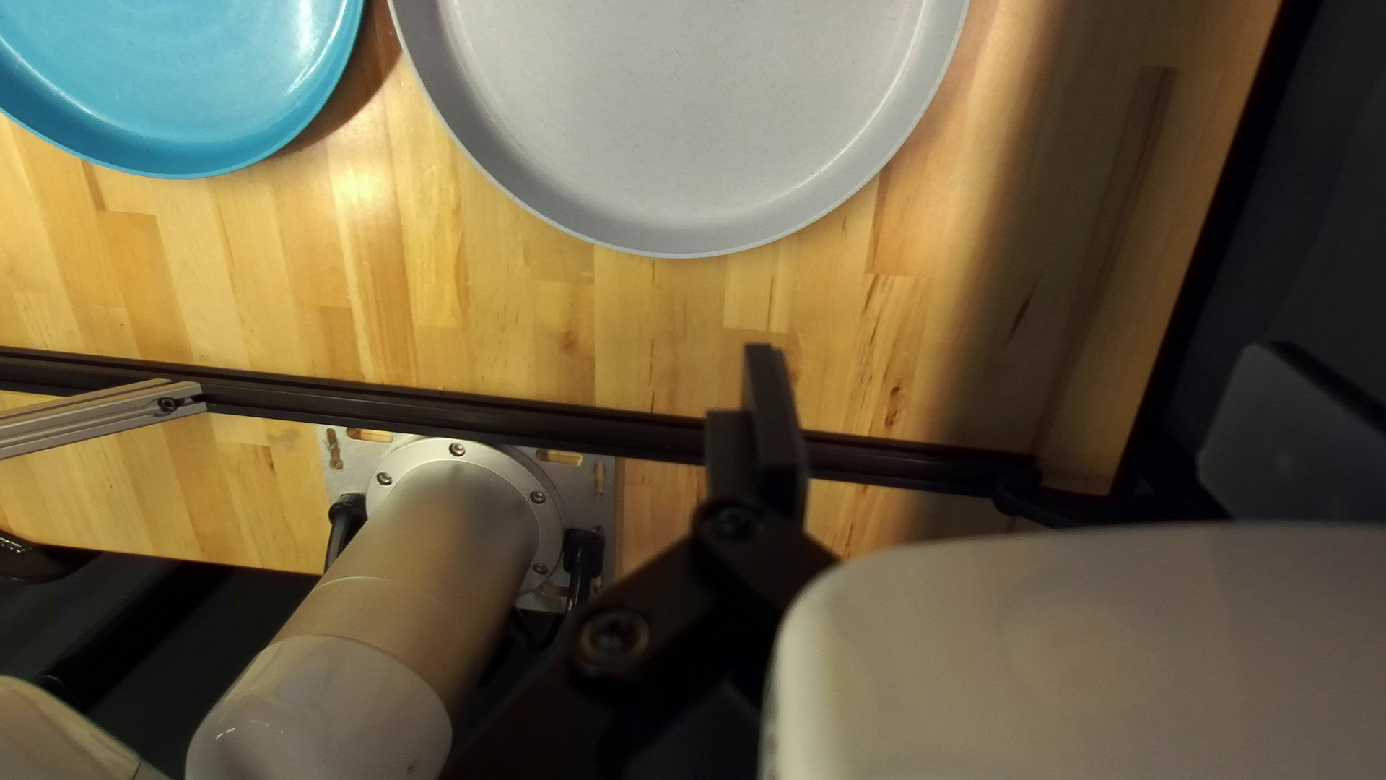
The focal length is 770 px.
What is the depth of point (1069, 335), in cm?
39.7
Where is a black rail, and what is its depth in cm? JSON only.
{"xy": [579, 418], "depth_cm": 44.2}
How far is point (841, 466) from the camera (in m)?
0.435
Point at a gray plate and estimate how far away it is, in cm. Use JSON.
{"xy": [679, 239], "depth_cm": 38.3}
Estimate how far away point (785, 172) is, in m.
0.370
